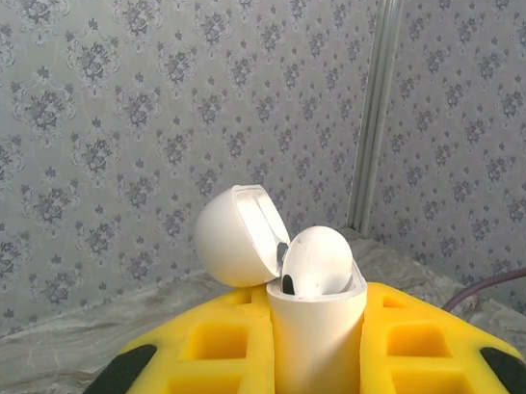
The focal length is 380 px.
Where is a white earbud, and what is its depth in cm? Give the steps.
Location: (318, 263)
Edges: (283, 262), (352, 262)
Size in the image = 352 - 283 = 69 px
Physical size ≈ 1.4 cm
Distance = focal length * physical size / size in the image = 380 * 1.4 / 69 = 7.7 cm
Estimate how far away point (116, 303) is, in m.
0.572
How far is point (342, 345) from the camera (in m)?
0.068
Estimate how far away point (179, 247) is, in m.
0.664
